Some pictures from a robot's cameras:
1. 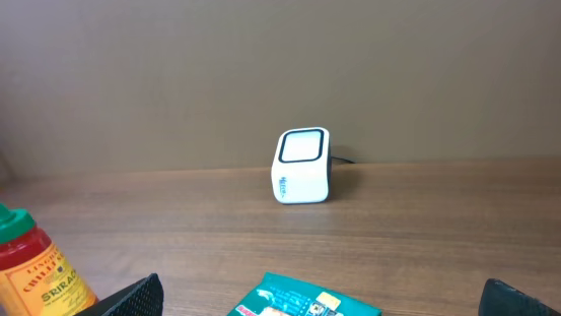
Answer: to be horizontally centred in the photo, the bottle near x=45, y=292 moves right.
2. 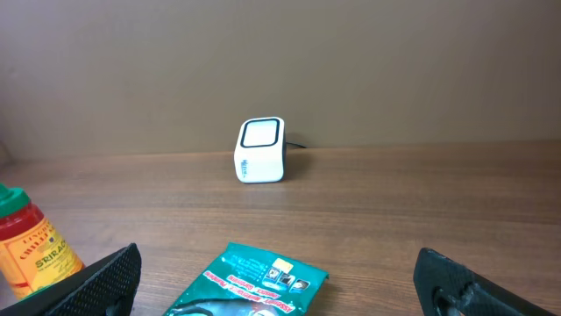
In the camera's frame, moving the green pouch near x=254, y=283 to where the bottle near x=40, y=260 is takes 20 cm to the left, 4 cm up and 3 cm back.
